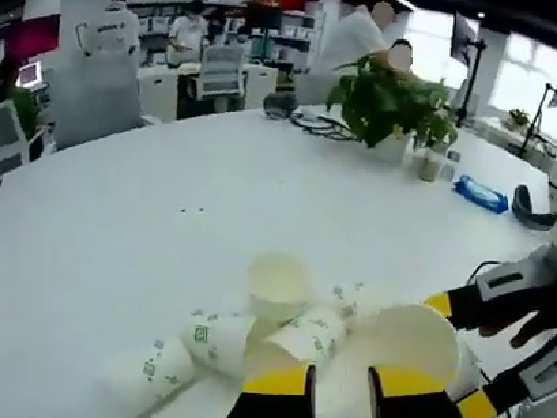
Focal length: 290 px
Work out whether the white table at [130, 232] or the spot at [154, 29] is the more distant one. The spot at [154, 29].
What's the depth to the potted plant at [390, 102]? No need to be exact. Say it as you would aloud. Sixty-six centimetres.
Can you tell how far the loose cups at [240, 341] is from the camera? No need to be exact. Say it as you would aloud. Twenty-four centimetres.
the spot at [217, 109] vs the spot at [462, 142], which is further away The spot at [217, 109].
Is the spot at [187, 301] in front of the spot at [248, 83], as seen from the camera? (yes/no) Yes.
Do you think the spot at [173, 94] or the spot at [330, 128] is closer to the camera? The spot at [330, 128].
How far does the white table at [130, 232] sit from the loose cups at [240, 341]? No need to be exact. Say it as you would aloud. Thirty-two centimetres.
